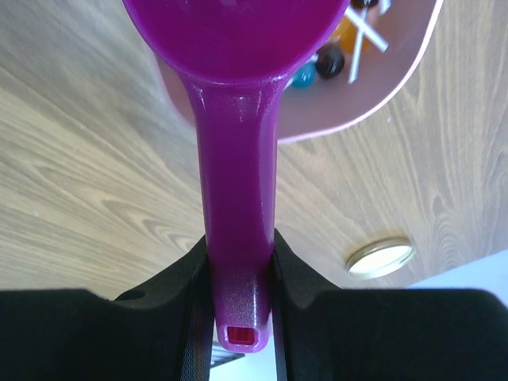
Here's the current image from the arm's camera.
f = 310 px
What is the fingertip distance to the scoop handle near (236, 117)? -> The gap is 0.074 m.
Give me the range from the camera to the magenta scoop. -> Close to 0.081 m.
